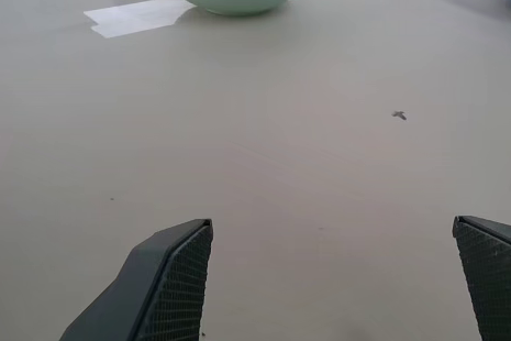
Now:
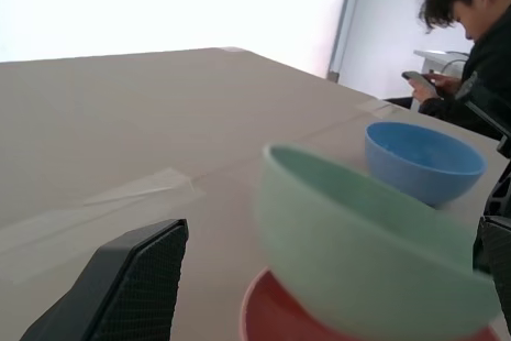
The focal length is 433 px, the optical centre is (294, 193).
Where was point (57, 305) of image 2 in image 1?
on the gripper
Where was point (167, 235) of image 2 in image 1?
on the gripper
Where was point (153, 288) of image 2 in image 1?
on the gripper
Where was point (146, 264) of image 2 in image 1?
on the gripper
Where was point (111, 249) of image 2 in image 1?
on the gripper
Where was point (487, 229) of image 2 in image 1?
on the gripper
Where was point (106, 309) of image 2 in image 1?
on the gripper
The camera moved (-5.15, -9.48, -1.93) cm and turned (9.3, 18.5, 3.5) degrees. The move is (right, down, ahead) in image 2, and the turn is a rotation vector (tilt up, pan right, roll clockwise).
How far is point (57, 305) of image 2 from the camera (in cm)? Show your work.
Match in image 1: it moves with the camera, so can't triangulate
Depth ≈ 6.5 cm
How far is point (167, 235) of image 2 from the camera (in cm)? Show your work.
Match in image 1: it moves with the camera, so can't triangulate
Depth ≈ 8.8 cm
